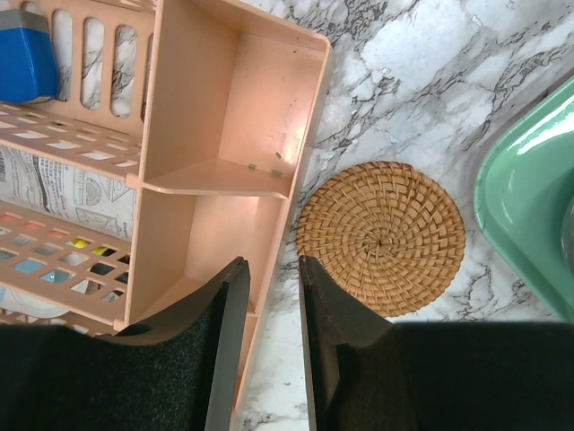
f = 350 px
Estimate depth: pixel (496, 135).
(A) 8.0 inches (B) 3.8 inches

(A) 8.0 inches

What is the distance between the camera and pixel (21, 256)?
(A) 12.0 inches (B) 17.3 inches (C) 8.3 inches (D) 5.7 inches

(C) 8.3 inches

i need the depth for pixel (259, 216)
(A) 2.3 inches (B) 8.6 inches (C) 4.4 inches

(B) 8.6 inches

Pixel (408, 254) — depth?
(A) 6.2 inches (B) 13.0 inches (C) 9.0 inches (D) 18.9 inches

(C) 9.0 inches

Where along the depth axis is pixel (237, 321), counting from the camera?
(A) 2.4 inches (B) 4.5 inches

(B) 4.5 inches

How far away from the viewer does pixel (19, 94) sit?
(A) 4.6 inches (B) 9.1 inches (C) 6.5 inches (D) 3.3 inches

(B) 9.1 inches

